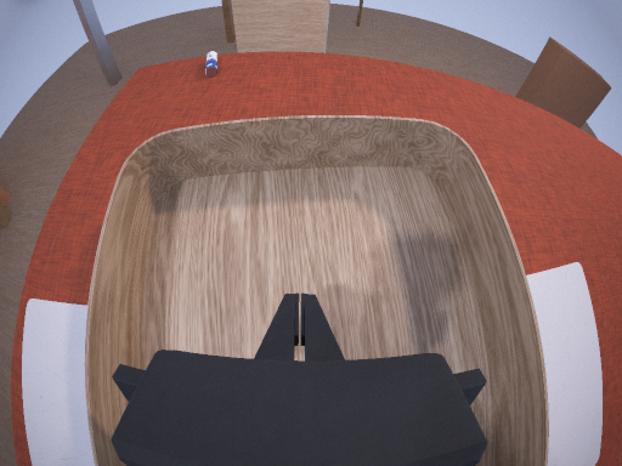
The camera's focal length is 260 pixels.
How far in the gripper's pointing direction does the battery lie beyond the fingertips, in centimetres? Number only.
=> 21.6
would 5 cm of forward travel leave the gripper short of the bin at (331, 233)
=> yes
If the end effector travels 7 cm straight along where it's pointed, does it stop short of the surface at (332, 134)?
=> yes
Say how far the tool tip is from the surface at (467, 209). [centimetres] Number only.
=> 13.3
